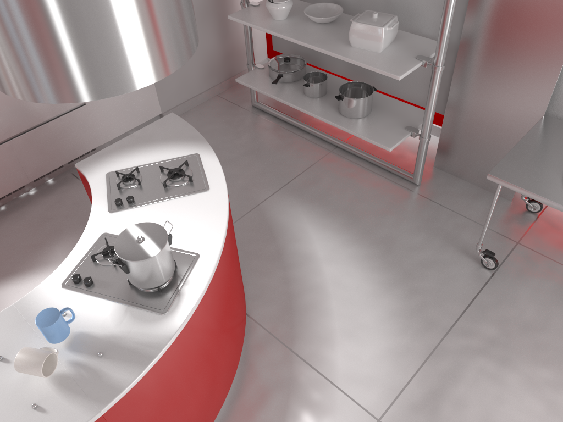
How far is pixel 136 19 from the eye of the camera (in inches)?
49.5

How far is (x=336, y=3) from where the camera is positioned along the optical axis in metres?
3.54

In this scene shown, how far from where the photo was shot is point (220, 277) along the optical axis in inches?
77.7

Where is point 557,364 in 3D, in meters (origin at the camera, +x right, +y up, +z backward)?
(1.39, -0.78, -2.46)

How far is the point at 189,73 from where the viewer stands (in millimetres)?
4221

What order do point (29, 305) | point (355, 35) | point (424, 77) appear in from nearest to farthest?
point (29, 305) → point (355, 35) → point (424, 77)

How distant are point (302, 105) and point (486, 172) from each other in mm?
1372

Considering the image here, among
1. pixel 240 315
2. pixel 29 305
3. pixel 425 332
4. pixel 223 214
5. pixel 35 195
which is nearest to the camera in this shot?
pixel 29 305

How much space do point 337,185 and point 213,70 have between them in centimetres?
173

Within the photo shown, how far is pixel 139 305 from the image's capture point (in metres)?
1.77

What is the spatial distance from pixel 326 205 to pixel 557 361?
1632mm

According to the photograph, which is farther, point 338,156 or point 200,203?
point 338,156

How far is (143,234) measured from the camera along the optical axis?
1.74 m

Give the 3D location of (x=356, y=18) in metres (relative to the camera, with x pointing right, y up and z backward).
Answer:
(0.46, 1.19, -3.01)

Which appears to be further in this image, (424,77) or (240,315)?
(424,77)

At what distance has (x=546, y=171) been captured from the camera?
2502mm

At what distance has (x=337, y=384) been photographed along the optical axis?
2.44 m

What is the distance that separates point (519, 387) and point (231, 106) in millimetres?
3152

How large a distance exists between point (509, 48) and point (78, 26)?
2.45m

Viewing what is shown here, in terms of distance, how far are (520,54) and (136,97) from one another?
278 centimetres

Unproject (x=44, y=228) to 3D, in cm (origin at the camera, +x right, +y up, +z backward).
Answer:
(-163, -12, -336)

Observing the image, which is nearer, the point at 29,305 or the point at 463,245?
the point at 29,305

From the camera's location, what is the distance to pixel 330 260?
3.03 meters
